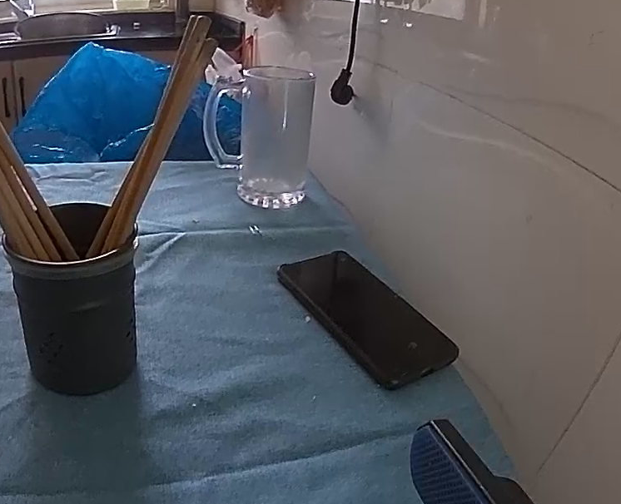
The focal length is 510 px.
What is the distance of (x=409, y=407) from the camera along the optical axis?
0.333 meters

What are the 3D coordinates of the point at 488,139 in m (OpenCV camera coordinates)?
(0.190, -0.117, 0.507)

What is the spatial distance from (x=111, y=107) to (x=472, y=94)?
0.633m

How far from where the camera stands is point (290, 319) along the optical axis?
0.400 metres

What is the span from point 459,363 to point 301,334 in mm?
270

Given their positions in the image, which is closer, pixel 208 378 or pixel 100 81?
pixel 208 378

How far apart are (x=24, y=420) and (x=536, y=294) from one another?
0.436m

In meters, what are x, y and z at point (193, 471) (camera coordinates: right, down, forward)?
(-0.061, 0.122, 0.259)

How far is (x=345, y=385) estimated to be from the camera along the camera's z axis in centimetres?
34.4

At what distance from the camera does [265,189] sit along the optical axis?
580 millimetres

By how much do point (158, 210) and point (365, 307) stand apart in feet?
0.843

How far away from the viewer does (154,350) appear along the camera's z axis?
34.2cm

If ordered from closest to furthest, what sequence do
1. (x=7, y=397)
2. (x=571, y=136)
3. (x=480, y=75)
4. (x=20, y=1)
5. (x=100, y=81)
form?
(x=7, y=397)
(x=571, y=136)
(x=480, y=75)
(x=100, y=81)
(x=20, y=1)

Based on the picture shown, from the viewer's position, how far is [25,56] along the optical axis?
1.283m

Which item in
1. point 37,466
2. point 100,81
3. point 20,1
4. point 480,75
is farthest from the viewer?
point 20,1

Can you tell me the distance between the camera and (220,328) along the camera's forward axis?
378 mm

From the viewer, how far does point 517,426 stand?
1.536 ft

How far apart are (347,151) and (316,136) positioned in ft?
0.462

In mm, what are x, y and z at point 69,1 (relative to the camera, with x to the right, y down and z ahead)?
(-937, -1062, 1756)

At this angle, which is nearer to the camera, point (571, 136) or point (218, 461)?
point (218, 461)

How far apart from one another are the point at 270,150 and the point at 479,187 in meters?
0.233

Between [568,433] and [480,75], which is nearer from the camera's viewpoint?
[568,433]

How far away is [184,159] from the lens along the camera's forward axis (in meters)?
0.732
